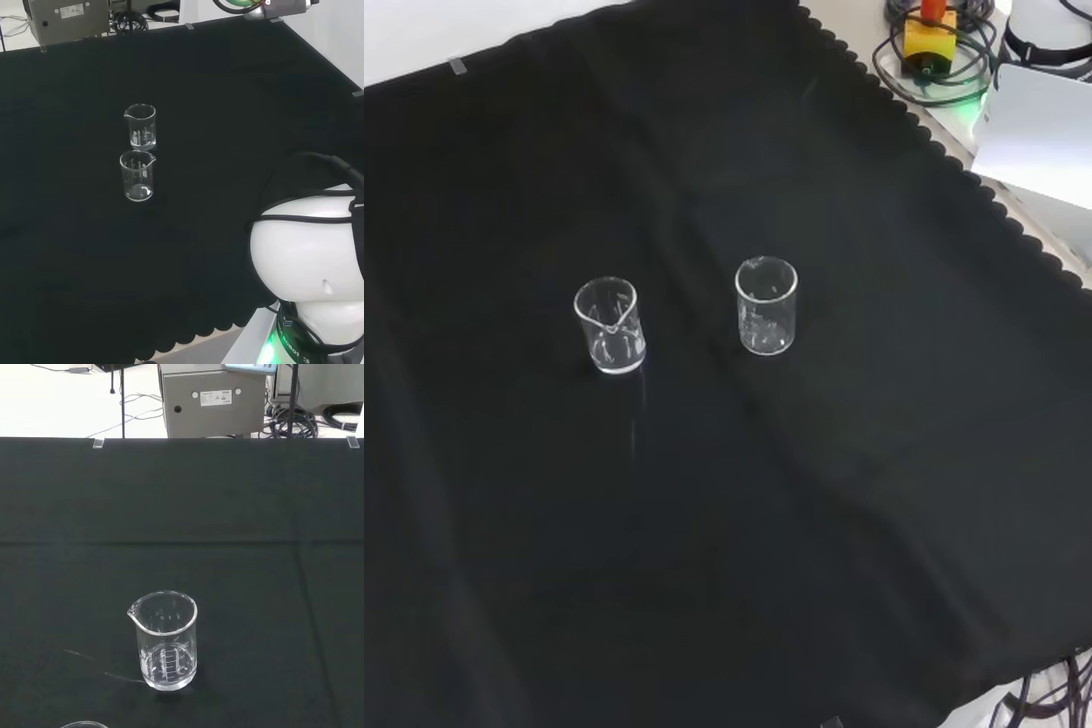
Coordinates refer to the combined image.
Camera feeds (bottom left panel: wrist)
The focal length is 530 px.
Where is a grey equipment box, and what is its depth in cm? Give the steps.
Location: (211, 395)
Endpoints: (162, 396), (264, 396)
Size in pixels = 264 - 162 = 102 px
True size ~ 39.2 cm
Depth = focal length * true size / size in pixels = 530 * 39.2 / 102 = 203.7 cm
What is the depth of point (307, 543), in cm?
80.7
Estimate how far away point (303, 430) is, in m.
2.416
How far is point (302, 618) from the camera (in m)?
0.688
